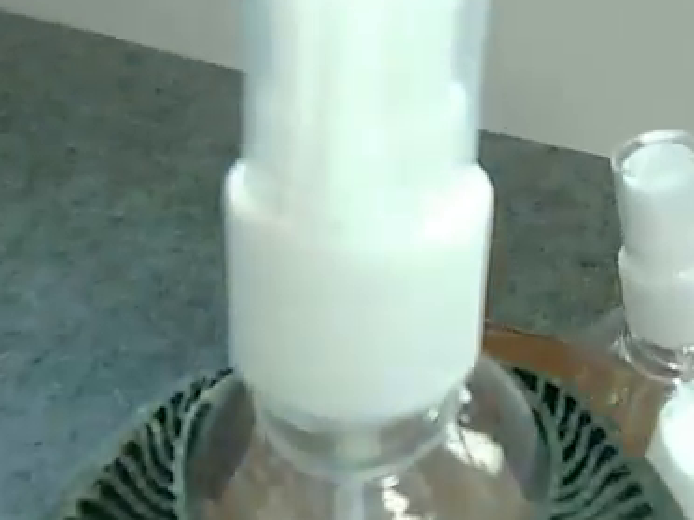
Quick one: depth of pixel (x=12, y=118)? It's about 42.1 cm away.
What depth does the camera see pixel (x=176, y=366) at? The camera is 30.9 cm from pixel (x=176, y=366).
What's the z-distance of pixel (x=206, y=343) from the camera? About 31.6 cm.
Is distance camera to pixel (x=142, y=332) smaller than 57 cm? Yes or no? yes
Which is nearest the camera out of pixel (x=49, y=114) and pixel (x=2, y=315)? That would be pixel (x=2, y=315).
How far away does pixel (x=609, y=116) sit from the point where this was shot? Looks like 36.7 cm.
